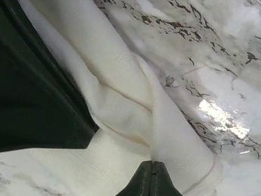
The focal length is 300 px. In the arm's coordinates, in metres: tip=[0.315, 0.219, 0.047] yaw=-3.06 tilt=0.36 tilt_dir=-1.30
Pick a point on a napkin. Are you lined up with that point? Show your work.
Napkin: pixel (119, 98)
Spot straight below the gripper: (155, 156)
Gap right in the image ≈ -0.017 m
Gap up in the image ≈ 0.032 m
Image right, in the arm's axes = (cos(yaw), sin(yaw)) = (cos(-3.06), sin(-3.06)) = (-0.997, -0.082)
Image up, in the arm's axes = (-sin(yaw), cos(yaw)) = (0.082, -0.997)
Move = gap right · image right + gap up · image up = -0.017 · (-0.997, -0.082) + 0.032 · (0.082, -0.997) = (0.020, -0.031) m
Goal = tip + move = (0.315, 0.219) + (0.020, -0.031) = (0.335, 0.188) m
Length of the move = √(0.020² + (-0.031)²) = 0.037 m
Lined up (within 0.02 m)? 0.037 ≥ 0.02, so no
